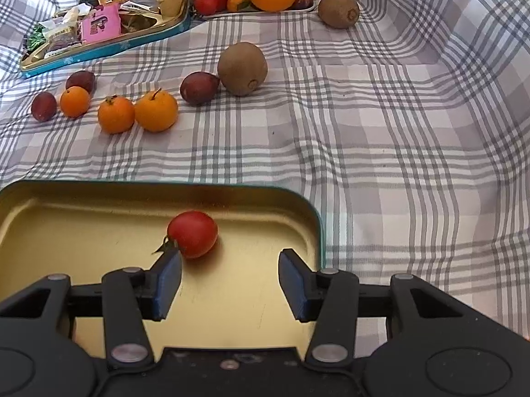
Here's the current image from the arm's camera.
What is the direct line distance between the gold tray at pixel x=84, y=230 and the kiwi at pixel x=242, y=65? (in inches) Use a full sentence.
The estimated distance from the kiwi at pixel x=242, y=65 to the gold tray at pixel x=84, y=230 is 8.8 inches.
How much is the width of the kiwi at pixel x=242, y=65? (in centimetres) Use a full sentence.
The width of the kiwi at pixel x=242, y=65 is 5.3 centimetres.
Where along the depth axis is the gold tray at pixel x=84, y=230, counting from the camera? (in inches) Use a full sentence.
The distance from the camera to the gold tray at pixel x=84, y=230 is 11.2 inches.
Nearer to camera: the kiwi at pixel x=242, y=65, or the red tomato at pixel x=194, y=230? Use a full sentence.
Of the kiwi at pixel x=242, y=65 and the red tomato at pixel x=194, y=230, the lower depth value goes to the red tomato.
